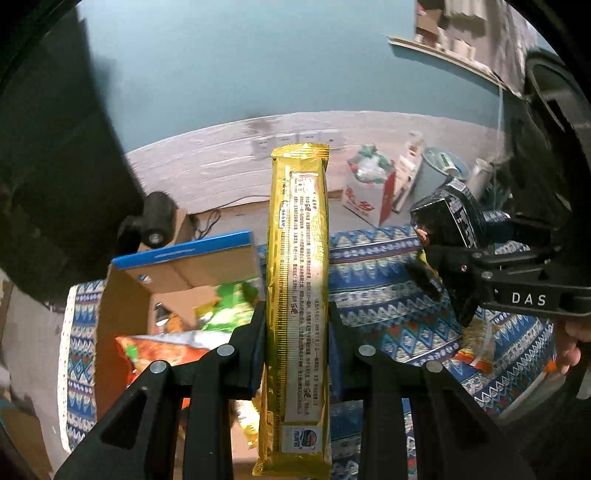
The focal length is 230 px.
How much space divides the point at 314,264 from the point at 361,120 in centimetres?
83.9

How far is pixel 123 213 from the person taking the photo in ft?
2.139

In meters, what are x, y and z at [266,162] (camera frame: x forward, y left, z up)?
(0.835, 0.109, 0.336)

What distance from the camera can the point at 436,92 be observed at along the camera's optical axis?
25.02 inches

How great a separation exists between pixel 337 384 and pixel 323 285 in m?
0.048

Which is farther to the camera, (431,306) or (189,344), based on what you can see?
(431,306)

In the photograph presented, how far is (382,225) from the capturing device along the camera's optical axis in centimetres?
92.1

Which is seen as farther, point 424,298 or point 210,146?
point 210,146

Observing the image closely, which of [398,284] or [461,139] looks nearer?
[398,284]

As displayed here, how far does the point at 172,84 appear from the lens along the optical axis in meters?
0.510

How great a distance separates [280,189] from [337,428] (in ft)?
0.895

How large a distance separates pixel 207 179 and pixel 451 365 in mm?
951

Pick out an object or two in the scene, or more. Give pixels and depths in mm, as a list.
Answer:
- open cardboard box [126, 295]: 273 mm
- long gold snack packet [299, 259]: 109 mm

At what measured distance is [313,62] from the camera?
1.794 ft

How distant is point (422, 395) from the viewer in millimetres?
57

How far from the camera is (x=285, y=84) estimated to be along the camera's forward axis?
1.978 ft

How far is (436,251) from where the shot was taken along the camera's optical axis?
143 millimetres

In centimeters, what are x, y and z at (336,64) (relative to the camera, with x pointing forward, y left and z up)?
(55.9, -13.9, 61.0)
